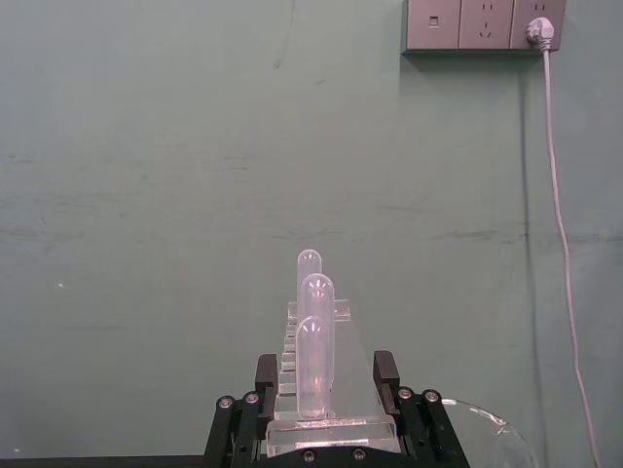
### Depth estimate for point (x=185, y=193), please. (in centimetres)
68.0 cm

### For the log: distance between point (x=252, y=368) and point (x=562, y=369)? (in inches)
24.6 in

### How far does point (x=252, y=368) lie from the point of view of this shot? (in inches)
30.0 in

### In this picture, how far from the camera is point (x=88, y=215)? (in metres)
0.687 m

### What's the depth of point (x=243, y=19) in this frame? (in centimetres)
62.7 cm

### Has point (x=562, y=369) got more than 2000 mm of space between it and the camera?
No

